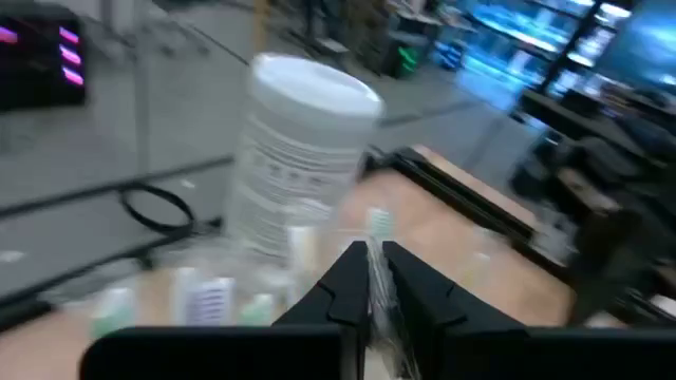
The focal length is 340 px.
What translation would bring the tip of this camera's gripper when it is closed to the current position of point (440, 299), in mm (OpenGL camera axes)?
(10, -2, 42)

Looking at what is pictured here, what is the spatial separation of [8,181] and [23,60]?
2.391 feet

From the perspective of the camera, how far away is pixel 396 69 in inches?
181.31

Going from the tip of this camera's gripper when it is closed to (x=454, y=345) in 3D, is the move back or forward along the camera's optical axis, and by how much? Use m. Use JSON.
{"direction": "back", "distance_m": 0.057}

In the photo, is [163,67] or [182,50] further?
[182,50]

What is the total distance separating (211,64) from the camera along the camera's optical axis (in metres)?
3.164

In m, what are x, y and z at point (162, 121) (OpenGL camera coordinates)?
(-1.118, 0.446, -2.127)

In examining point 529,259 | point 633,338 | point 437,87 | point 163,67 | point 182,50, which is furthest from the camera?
point 437,87

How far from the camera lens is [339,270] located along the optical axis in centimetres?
8.2

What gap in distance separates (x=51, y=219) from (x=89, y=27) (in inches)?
81.37

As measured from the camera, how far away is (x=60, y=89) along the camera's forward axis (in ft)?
6.191

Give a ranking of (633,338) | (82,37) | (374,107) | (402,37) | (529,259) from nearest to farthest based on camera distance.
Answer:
(633,338), (374,107), (529,259), (82,37), (402,37)

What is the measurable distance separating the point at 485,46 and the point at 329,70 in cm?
508.8

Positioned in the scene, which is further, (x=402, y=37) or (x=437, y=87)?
(x=437, y=87)

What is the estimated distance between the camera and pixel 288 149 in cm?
24.5

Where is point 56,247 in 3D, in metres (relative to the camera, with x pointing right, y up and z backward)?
(-1.027, -0.196, -1.222)

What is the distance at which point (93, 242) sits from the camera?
4.216ft

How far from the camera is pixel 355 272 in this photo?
0.266ft

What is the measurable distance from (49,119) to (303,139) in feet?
7.248

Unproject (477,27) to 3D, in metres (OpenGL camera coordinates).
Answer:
(1.845, 2.225, -4.568)

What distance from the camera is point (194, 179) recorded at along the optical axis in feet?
5.830

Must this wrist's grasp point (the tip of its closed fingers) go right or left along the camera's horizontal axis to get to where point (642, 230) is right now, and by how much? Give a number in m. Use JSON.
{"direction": "right", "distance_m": 0.159}

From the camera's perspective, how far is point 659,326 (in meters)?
0.485

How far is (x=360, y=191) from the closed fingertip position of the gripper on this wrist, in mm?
454

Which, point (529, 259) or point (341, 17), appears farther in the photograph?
point (341, 17)

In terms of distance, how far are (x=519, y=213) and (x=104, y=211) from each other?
5.057 ft
